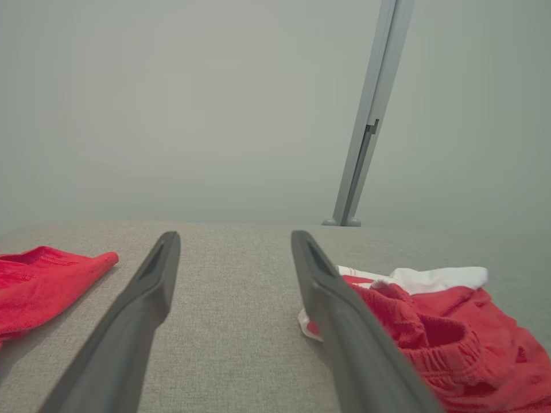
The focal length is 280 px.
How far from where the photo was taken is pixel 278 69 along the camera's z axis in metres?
0.62

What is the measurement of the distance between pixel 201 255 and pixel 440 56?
0.69 meters

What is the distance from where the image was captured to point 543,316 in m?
0.31

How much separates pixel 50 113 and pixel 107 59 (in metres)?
0.18

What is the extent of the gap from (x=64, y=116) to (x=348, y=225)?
763 millimetres

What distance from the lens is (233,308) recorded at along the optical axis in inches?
10.31

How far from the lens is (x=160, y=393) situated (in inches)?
7.11

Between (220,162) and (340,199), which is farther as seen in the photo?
(340,199)

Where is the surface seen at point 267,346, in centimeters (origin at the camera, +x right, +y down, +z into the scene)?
(-0.7, 11.6, 22.7)

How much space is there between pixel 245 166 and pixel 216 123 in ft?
0.41

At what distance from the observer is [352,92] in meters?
0.67

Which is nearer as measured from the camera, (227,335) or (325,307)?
(325,307)

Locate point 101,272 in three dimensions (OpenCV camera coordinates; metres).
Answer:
(-0.180, 0.068, 0.270)

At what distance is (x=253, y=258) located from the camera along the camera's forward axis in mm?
346

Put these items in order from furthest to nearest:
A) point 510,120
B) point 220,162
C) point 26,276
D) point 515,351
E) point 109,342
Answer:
point 510,120
point 220,162
point 26,276
point 515,351
point 109,342

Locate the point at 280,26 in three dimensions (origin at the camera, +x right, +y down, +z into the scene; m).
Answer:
(0.009, -0.369, 0.591)

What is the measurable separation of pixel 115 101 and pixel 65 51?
131mm

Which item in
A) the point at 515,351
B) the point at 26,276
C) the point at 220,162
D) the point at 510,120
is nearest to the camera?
the point at 515,351

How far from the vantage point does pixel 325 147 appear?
0.71 metres

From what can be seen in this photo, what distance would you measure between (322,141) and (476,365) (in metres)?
0.60

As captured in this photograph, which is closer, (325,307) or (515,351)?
(325,307)

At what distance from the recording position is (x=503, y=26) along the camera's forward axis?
2.155 feet

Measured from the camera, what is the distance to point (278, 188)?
73.8cm
